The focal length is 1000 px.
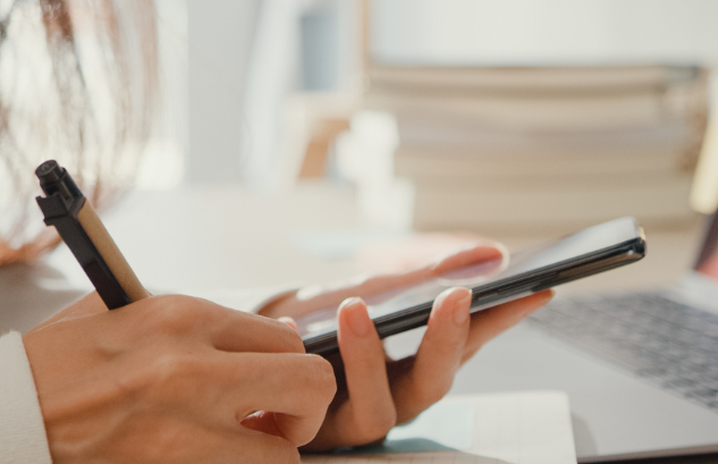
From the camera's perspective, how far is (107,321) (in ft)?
1.20

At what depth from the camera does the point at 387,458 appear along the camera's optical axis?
44cm

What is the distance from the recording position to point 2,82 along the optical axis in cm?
77

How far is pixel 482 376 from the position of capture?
601 millimetres

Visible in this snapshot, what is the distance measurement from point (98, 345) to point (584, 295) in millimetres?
515

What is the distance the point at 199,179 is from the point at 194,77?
0.36 meters

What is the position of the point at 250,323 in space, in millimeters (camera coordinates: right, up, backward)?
(-41, -35, -375)

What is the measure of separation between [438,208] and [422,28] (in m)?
1.28

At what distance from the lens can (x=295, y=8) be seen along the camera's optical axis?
3.02 metres

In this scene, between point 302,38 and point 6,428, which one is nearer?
point 6,428

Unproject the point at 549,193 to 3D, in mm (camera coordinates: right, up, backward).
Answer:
(200, 41, -1084)

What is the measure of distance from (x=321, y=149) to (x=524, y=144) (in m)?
0.64

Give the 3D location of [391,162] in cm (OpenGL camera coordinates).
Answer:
(3, 7, -109)

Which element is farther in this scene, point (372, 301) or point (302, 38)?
point (302, 38)

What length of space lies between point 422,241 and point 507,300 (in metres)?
0.60

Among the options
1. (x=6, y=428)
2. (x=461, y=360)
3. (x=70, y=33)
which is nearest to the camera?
(x=6, y=428)

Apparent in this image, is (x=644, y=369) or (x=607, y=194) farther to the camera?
(x=607, y=194)

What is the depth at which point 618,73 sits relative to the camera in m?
1.09

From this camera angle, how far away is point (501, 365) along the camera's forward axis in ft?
2.03

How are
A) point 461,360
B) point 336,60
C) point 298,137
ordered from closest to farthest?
1. point 461,360
2. point 298,137
3. point 336,60

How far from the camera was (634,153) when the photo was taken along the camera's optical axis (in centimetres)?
109

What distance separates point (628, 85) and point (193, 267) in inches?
20.0

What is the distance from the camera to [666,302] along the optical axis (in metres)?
0.76
